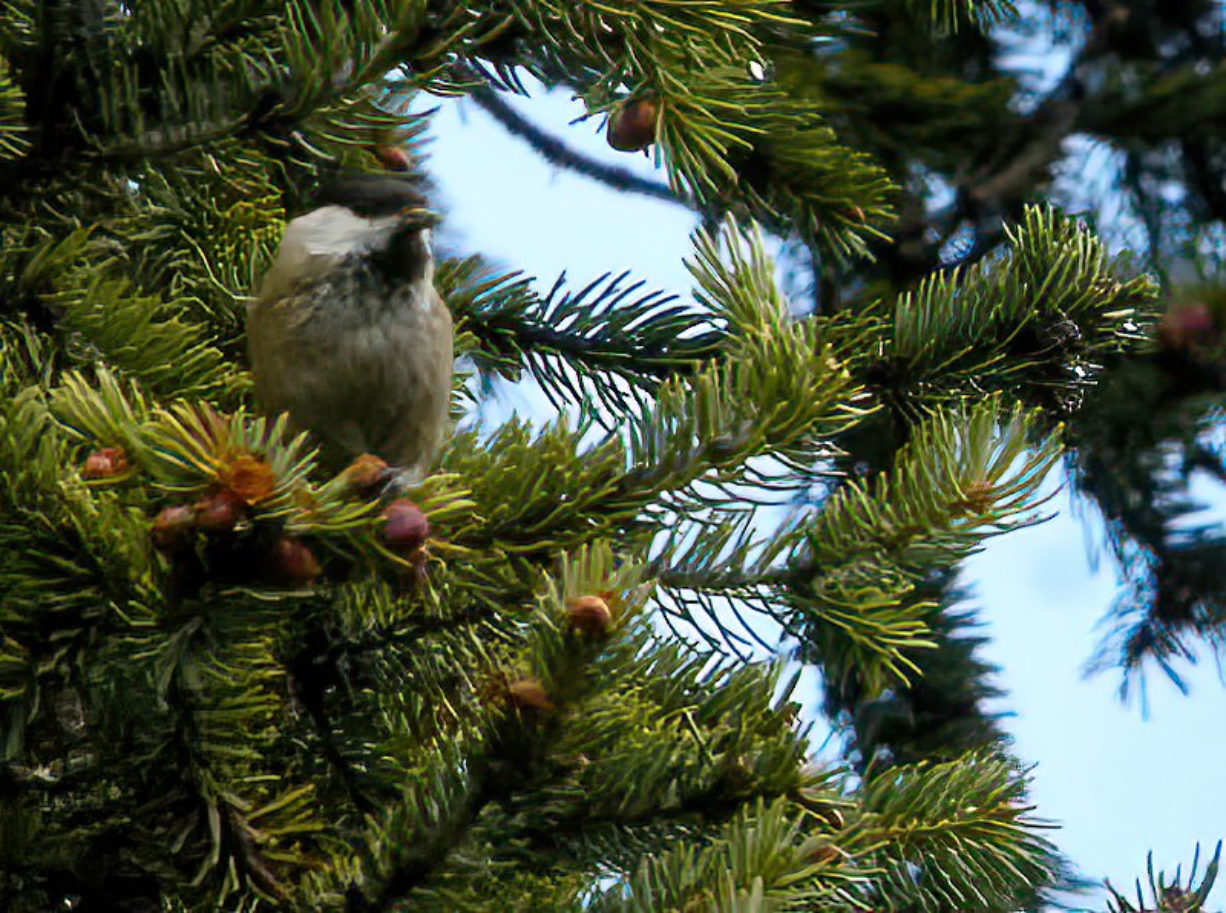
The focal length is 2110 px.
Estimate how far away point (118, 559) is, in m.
0.451
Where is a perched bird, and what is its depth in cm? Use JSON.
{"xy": [357, 325], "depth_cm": 58.2}
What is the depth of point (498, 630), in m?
0.522
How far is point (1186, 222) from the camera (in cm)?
80.2
